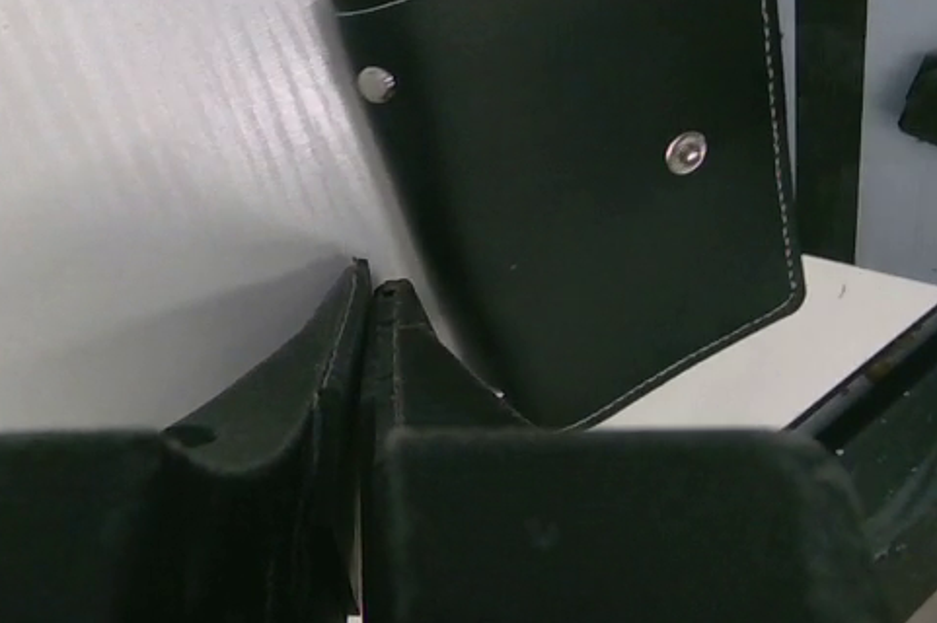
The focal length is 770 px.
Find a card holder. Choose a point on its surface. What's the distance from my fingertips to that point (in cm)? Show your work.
Where the fingertips would meet: at (379, 296), depth ≈ 14.9 cm
Card holder: at (565, 69), depth ≈ 13.7 cm
Ahead = object depth - fingertip depth = 13.7 - 14.9 = -1.2 cm
Right of the fingertips ≈ 3.4 cm
Down from the fingertips ≈ -4.2 cm
Distance = √(ahead² + right² + down²) = √((-1.2)² + 3.4² + (-4.2)²) = 5.5 cm
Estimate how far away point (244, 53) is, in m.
0.13
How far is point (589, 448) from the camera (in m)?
0.03
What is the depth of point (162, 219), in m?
0.13
